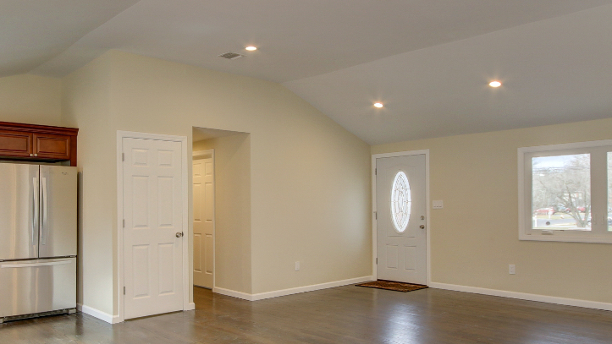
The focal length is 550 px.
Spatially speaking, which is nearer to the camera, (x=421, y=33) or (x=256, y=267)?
(x=421, y=33)

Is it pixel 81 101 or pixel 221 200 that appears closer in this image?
pixel 81 101

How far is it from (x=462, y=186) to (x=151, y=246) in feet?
13.9

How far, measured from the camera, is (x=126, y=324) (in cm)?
529

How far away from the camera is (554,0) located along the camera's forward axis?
14.7 feet

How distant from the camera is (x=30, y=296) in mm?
5407

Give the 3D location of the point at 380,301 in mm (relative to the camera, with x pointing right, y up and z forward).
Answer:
(883, -1573, 6798)

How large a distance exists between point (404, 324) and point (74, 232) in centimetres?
356

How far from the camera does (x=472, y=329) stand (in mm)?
5383

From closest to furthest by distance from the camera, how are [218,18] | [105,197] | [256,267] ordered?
[218,18]
[105,197]
[256,267]

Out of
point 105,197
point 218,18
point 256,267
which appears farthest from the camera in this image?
point 256,267

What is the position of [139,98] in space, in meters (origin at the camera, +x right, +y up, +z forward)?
(-1.77, 0.78, 5.70)

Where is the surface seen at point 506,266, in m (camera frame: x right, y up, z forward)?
(2.51, -1.20, 7.25)

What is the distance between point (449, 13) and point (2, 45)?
3737 mm

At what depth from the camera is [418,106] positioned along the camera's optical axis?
711cm

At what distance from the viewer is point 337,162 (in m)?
8.01

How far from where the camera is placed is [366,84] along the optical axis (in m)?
6.86

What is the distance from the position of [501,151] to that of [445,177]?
0.82 meters

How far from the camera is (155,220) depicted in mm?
5818

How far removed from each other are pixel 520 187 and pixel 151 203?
178 inches

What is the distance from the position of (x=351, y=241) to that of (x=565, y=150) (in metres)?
3.01

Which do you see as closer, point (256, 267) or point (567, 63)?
point (567, 63)

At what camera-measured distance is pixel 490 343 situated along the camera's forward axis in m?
4.86
